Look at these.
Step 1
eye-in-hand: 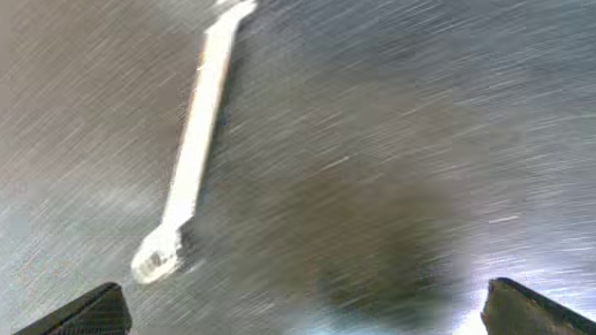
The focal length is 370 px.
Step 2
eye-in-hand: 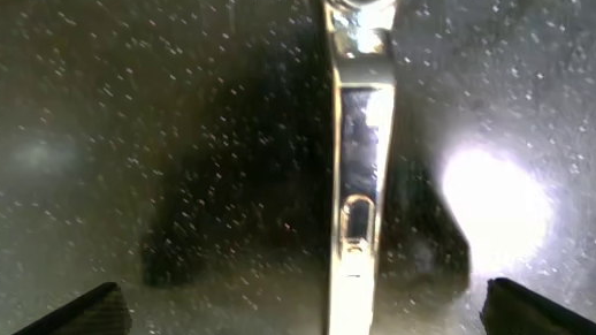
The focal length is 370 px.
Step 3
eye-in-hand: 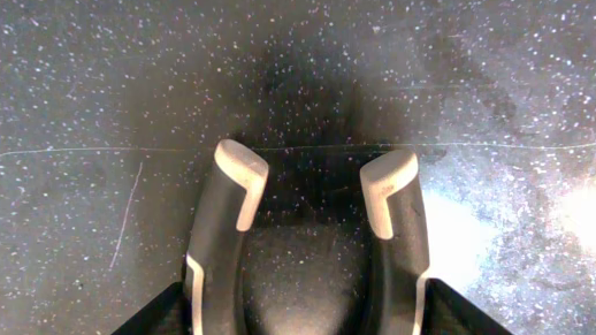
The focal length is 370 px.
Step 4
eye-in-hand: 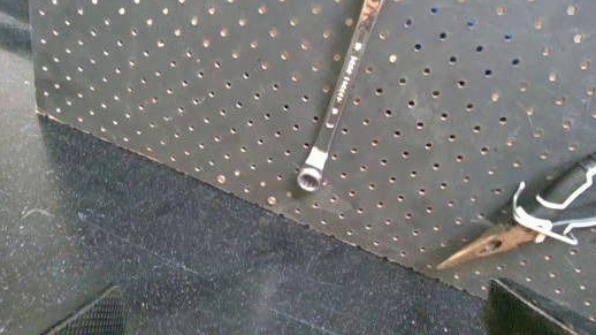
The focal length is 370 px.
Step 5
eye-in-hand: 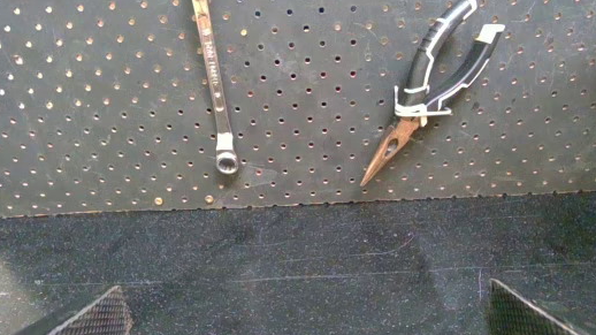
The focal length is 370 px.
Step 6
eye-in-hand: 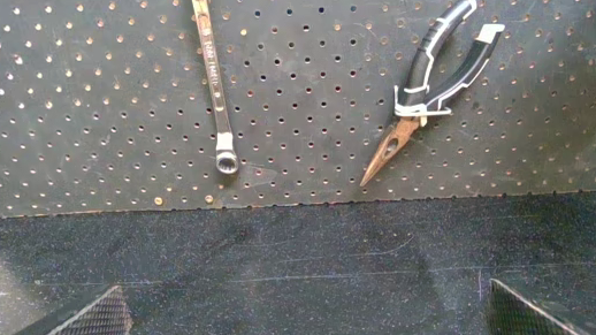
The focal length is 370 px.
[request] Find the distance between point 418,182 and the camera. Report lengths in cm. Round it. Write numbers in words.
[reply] thirty-seven centimetres
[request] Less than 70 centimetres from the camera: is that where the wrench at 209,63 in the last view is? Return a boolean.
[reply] true
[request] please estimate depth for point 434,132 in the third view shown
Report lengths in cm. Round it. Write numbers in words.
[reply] nine centimetres
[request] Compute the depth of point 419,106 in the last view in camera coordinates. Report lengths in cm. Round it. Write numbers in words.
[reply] thirty centimetres
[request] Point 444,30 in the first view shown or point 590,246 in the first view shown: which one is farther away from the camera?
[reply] point 444,30 in the first view shown
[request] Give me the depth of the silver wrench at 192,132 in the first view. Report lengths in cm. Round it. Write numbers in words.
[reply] twenty-five centimetres
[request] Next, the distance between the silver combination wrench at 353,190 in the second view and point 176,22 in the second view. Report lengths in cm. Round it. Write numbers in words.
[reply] six centimetres
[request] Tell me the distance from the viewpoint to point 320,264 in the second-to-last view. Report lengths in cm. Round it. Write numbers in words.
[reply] thirty-one centimetres
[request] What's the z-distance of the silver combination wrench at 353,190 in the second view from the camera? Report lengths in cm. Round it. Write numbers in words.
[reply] ten centimetres
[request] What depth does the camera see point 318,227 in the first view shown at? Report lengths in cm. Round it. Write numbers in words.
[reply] twenty-one centimetres
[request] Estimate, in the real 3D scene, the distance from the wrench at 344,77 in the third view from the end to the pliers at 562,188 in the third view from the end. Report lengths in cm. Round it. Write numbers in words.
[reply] sixteen centimetres
